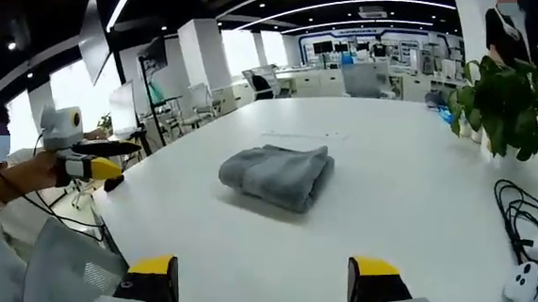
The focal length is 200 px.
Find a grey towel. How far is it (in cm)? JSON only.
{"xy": [286, 177], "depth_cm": 33.4}
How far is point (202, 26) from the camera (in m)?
3.68
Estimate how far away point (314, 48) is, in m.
5.01
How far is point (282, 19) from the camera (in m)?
5.26
